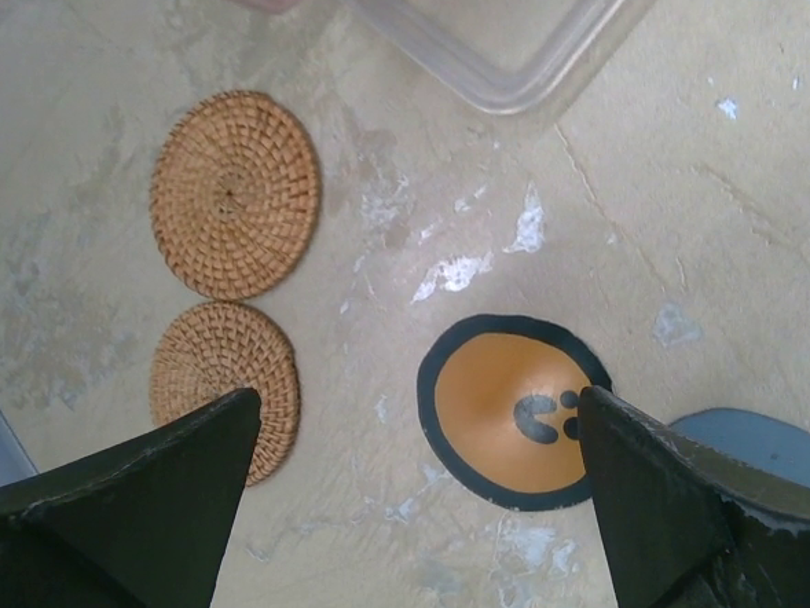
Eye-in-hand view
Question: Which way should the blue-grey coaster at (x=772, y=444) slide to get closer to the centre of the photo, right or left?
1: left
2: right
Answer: 1

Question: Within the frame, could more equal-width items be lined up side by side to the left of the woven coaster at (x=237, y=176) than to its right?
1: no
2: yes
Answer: 1

